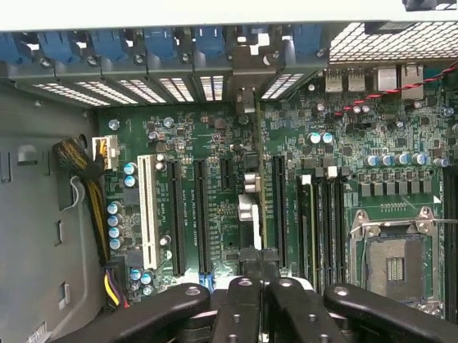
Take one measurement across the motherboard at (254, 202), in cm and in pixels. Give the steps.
Physical span ≈ 27.3 cm
Opposite edges: (108, 210), (444, 193)
Apparent span = √((444 - 108)² + (210 - 193)²) = 336 px
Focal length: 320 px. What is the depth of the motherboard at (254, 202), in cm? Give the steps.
Distance = focal length · physical span / apparent span = 320 · 27.3 / 336 = 26.0 cm
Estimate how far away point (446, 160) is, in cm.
26.0
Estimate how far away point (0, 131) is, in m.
0.145
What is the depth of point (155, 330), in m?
0.088
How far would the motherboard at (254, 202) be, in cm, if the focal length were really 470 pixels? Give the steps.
Distance = focal length · physical span / apparent span = 470 · 27.3 / 336 = 38.2 cm
